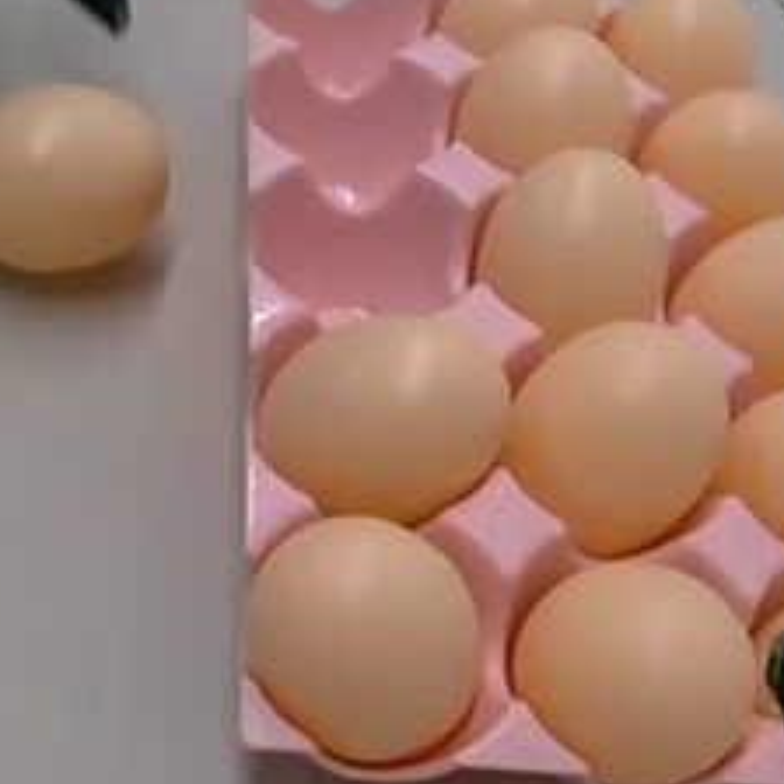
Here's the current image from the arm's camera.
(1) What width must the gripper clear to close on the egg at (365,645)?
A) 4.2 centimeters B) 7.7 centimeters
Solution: A
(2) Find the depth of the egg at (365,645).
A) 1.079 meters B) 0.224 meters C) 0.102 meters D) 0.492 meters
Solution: B
